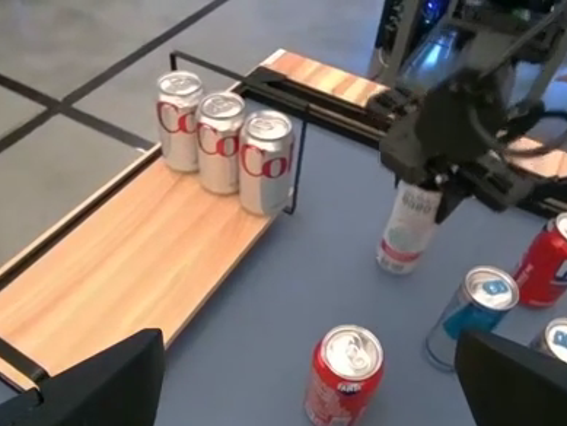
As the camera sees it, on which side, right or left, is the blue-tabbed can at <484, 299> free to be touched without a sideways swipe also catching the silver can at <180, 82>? Right
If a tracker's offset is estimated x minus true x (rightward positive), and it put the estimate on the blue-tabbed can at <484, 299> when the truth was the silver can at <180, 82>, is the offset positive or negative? Positive
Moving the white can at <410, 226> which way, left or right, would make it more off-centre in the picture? Right
